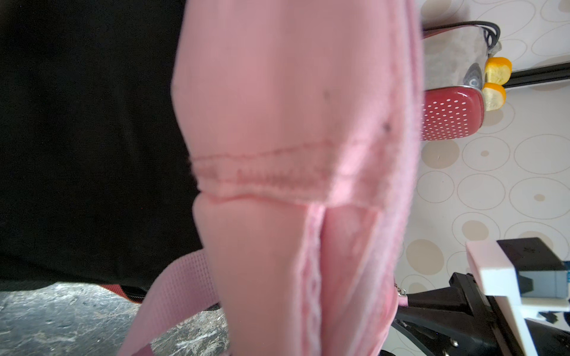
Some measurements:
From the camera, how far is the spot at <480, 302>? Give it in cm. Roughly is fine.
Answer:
That's 18 cm.
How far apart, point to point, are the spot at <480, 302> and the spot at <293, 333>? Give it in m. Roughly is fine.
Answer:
Somewhere around 0.22 m.
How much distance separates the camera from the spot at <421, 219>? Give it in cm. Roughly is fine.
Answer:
Its depth is about 69 cm.
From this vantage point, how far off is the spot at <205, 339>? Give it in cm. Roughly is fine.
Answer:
The depth is 24 cm.
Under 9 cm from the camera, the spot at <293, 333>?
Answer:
yes
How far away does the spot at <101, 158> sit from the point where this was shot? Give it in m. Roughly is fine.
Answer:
Estimated at 0.11 m.
